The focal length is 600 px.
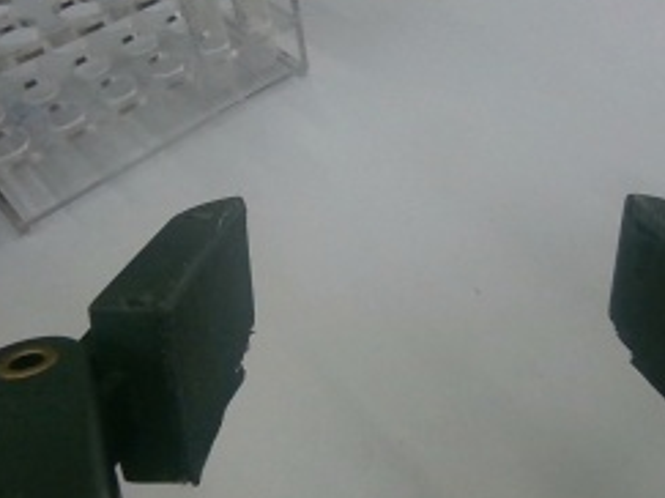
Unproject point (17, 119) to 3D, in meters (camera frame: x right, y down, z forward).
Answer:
(-0.117, -0.049, 0.234)

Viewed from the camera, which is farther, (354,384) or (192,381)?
(354,384)

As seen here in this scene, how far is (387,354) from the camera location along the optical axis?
203mm

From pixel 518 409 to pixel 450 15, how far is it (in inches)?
9.18

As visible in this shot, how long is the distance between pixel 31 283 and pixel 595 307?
21.2cm

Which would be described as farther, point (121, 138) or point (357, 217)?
point (121, 138)

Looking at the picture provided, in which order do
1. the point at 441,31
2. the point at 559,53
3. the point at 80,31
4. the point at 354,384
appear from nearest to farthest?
the point at 354,384 → the point at 80,31 → the point at 559,53 → the point at 441,31

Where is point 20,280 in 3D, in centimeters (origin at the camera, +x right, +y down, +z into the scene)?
(-11.9, 1.2, 24.1)

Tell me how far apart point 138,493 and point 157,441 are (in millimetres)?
124

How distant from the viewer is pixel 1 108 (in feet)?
0.747

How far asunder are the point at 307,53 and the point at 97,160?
0.122 meters

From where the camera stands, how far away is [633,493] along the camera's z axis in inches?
6.50

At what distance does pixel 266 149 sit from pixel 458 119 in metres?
0.090

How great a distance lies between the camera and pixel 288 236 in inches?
9.46

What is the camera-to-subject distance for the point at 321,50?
319 mm

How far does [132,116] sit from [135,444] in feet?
0.700

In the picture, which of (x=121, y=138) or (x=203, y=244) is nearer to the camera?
(x=203, y=244)

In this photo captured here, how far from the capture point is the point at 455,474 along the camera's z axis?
0.176 metres

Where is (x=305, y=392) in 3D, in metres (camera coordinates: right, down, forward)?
(-0.008, 0.047, 0.199)

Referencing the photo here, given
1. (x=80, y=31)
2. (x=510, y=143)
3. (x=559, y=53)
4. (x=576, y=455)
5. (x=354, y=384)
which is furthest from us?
(x=559, y=53)

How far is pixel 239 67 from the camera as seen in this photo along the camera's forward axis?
28.3cm

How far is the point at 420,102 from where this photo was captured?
28.5cm

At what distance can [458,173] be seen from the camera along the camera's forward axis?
0.253 m
